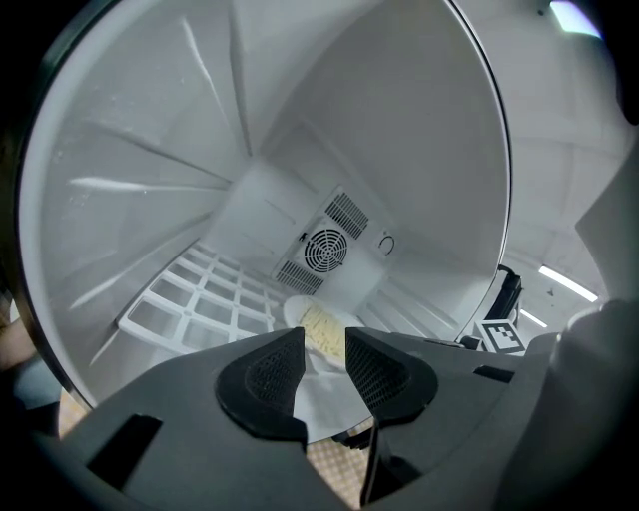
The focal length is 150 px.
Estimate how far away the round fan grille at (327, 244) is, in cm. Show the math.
Physical size ≈ 8.3 cm
Opposite edges: (317, 272), (334, 228)
Size in pixels = √((334 − 317)² + (272 − 228)²) = 47 px
Depth = focal length × physical size / size in pixels = 150 × 8.3 / 47 = 26.5 cm
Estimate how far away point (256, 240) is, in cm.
21.5
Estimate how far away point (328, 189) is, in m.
0.228
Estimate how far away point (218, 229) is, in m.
0.185
